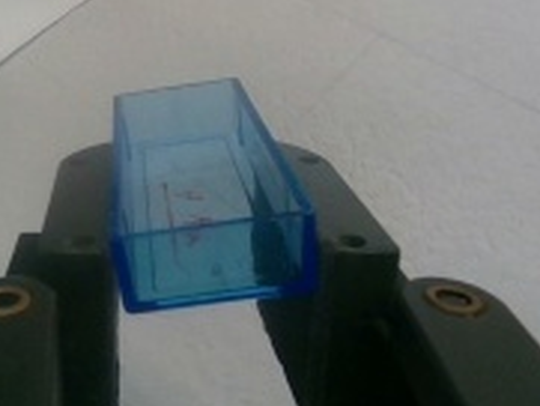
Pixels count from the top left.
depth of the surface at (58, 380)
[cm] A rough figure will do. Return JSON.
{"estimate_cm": 6}
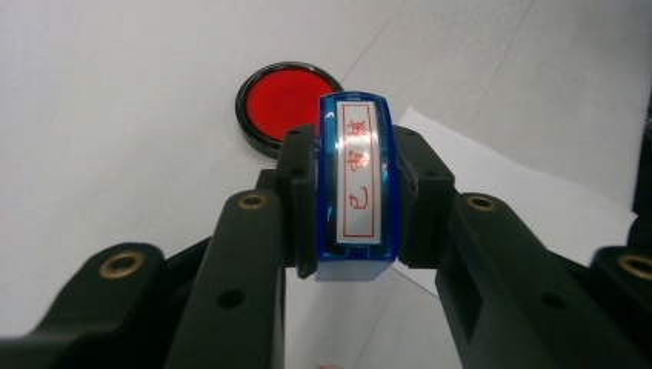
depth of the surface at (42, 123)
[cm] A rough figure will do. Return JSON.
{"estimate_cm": 20}
